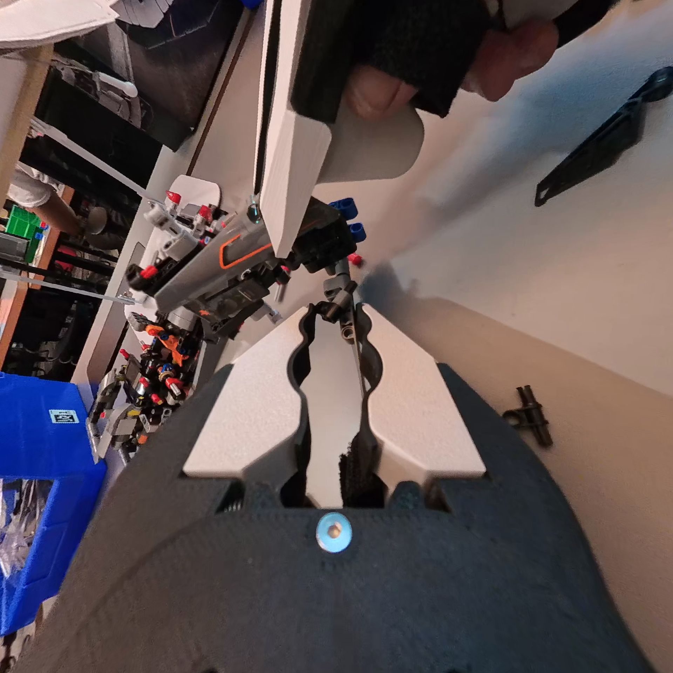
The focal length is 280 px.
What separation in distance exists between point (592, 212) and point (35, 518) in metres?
0.604

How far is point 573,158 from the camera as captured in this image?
12.5 cm

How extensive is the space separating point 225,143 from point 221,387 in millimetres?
380

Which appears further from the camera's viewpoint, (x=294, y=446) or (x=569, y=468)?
(x=569, y=468)

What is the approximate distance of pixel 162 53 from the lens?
36.0 cm

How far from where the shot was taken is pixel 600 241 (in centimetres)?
11.7

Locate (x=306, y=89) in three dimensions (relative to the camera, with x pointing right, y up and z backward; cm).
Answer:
(-0.8, 6.8, -7.8)

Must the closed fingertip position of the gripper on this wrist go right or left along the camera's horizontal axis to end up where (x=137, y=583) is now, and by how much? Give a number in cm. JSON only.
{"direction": "left", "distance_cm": 3.1}

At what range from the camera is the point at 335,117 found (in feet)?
0.283

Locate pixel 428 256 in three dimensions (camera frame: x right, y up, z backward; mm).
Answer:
(53, 46, -162)

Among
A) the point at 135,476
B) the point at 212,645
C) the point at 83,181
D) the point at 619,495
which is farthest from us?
the point at 83,181

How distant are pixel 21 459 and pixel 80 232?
3.710 feet

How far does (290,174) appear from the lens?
9.9 cm

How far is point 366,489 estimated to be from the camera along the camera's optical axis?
153 mm

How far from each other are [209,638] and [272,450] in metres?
0.032

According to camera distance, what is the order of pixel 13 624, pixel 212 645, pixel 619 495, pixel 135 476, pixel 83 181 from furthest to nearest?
pixel 83 181, pixel 13 624, pixel 619 495, pixel 135 476, pixel 212 645

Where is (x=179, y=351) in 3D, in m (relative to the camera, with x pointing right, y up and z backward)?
(-0.146, -0.013, -0.262)

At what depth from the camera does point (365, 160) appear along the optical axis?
0.110 metres

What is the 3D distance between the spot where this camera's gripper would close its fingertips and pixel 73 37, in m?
0.457

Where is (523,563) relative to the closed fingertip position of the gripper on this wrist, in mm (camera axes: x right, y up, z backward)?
(30, -52, 106)

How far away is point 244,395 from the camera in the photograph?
8.2 cm

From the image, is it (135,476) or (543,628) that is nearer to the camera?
(543,628)

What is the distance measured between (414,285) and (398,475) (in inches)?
4.68

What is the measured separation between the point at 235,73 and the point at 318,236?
39.3 centimetres

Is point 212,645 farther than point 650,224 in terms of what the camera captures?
No

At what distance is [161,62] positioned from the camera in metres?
0.363

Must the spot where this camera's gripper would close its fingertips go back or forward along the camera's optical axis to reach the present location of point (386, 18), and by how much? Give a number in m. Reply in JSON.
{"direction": "back", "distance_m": 0.081}
